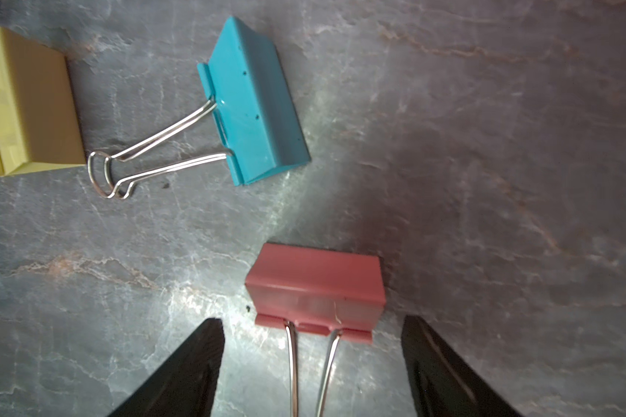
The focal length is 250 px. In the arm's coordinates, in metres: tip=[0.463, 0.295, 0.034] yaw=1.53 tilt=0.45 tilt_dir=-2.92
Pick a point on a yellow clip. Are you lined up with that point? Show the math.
Yellow clip: at (24, 110)
Going straight down, the gripper lands at: (312, 324)
Gap right in the picture ≈ -0.118 m
Gap up in the picture ≈ 0.081 m
Picture right, in the arm's axes = (cos(yaw), sin(yaw)) = (cos(1.53), sin(1.53)) = (0.041, 0.999)
Picture up, in the arm's axes = (-sin(yaw), cos(yaw)) = (-0.999, 0.041)
Move = gap right × picture right + gap up × picture up = -0.118 × (0.041, 0.999) + 0.081 × (-0.999, 0.041) = (-0.086, -0.115) m
New position = tip + move = (0.463, 0.295) + (-0.086, -0.115) = (0.377, 0.180) m
Distance to move = √((-0.086)² + (-0.115)²) = 0.144 m
Lined up (within 0.02 m)? 0.144 ≥ 0.02, so no
